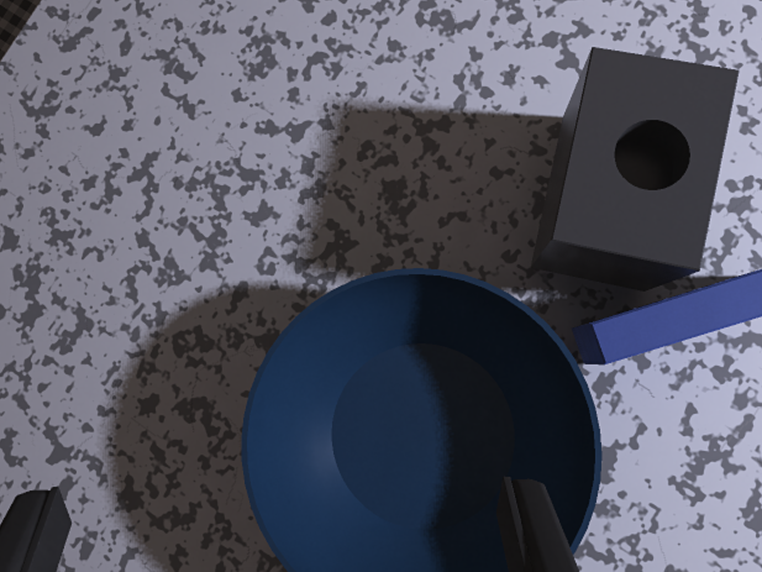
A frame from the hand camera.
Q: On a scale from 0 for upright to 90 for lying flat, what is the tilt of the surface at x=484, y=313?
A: approx. 32°
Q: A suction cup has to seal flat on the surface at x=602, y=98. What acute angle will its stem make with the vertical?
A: approx. 0°
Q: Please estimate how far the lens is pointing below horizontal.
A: approx. 82°
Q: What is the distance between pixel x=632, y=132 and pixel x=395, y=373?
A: approx. 127 millimeters
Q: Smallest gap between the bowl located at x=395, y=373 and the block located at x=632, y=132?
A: approx. 19 millimeters
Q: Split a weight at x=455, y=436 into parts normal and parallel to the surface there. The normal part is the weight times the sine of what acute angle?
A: approx. 90°
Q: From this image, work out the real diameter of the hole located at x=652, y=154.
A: approx. 23 millimeters
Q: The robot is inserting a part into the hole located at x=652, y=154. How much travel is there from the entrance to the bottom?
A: approx. 19 millimeters
